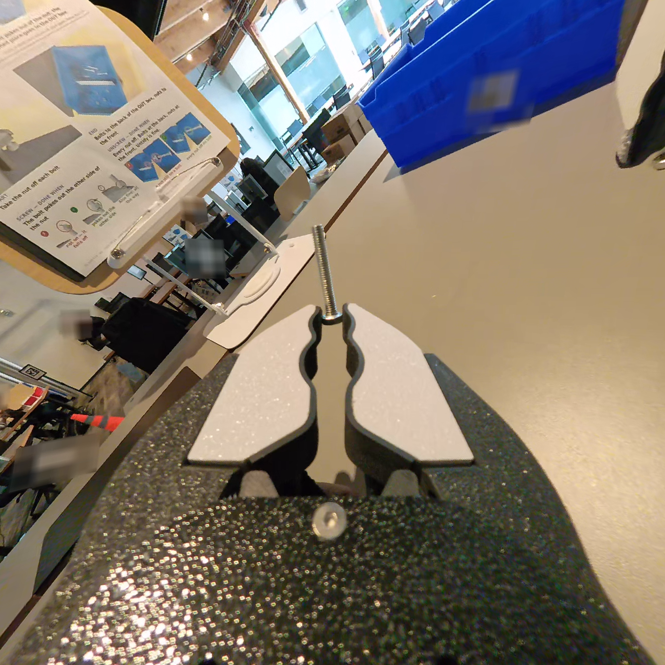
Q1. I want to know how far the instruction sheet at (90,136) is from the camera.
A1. 0.346 m

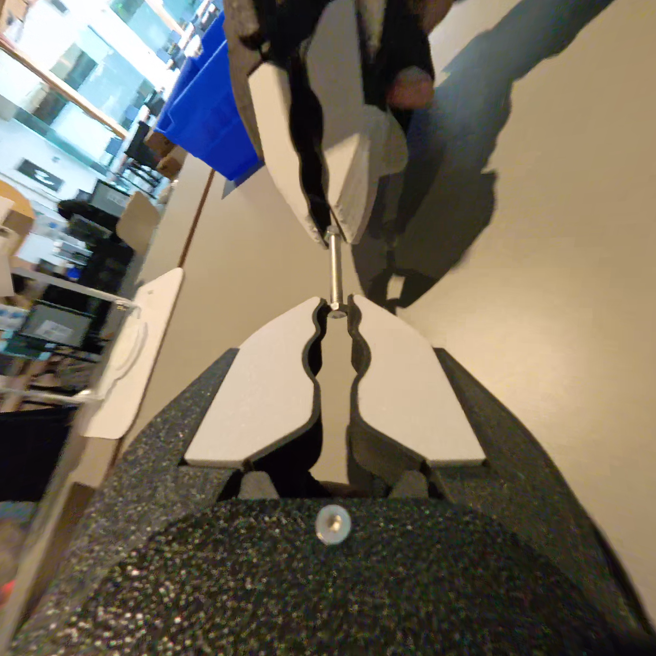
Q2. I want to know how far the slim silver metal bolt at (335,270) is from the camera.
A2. 0.139 m

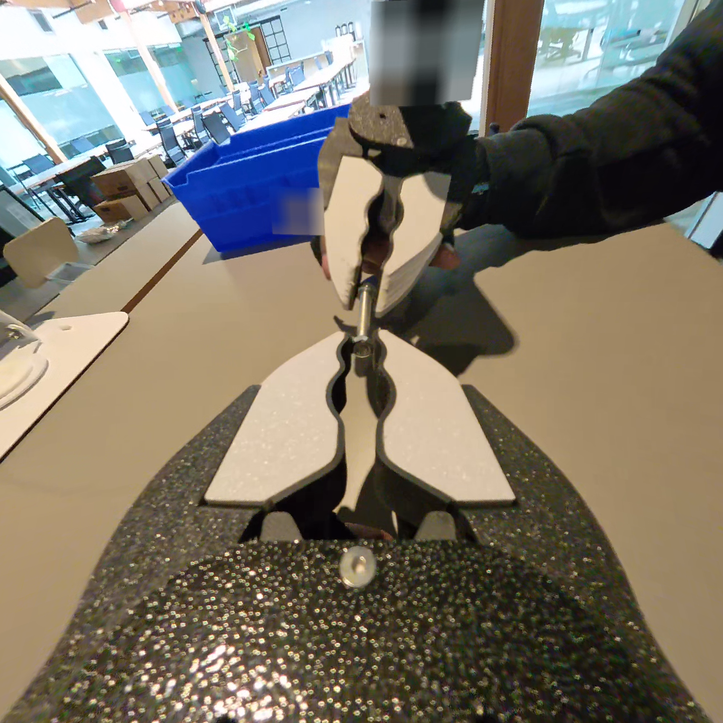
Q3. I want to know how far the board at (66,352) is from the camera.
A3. 0.333 m

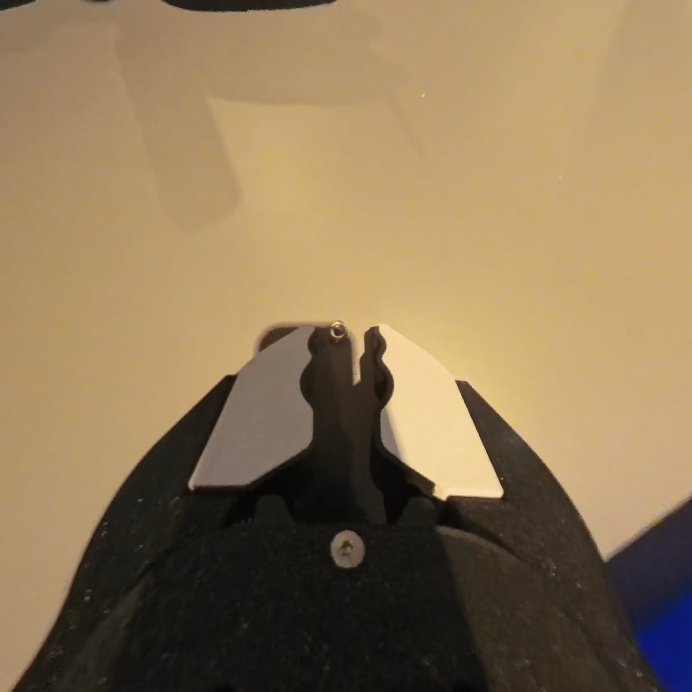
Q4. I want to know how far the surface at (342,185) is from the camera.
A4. 0.164 m

